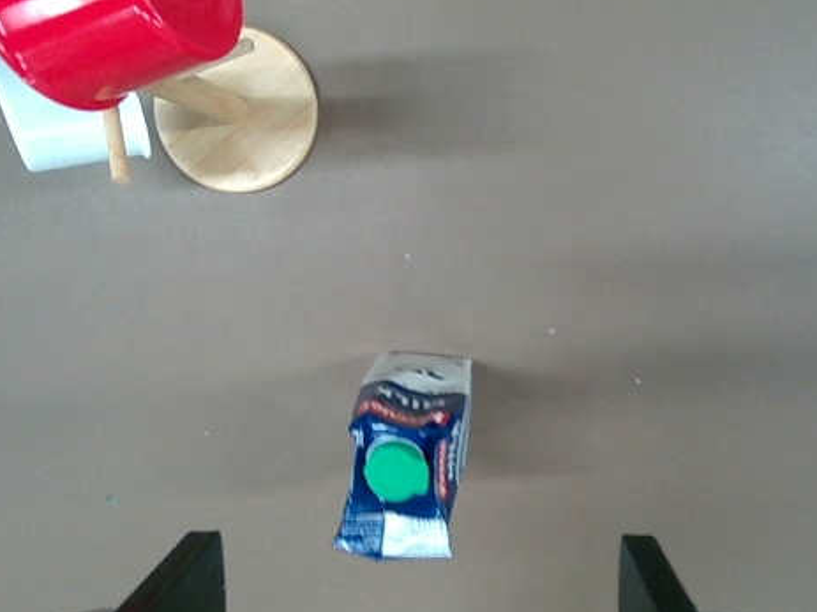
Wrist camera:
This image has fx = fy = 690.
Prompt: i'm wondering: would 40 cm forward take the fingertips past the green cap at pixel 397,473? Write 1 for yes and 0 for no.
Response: 1

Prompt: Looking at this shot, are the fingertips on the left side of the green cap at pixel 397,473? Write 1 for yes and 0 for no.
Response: 0

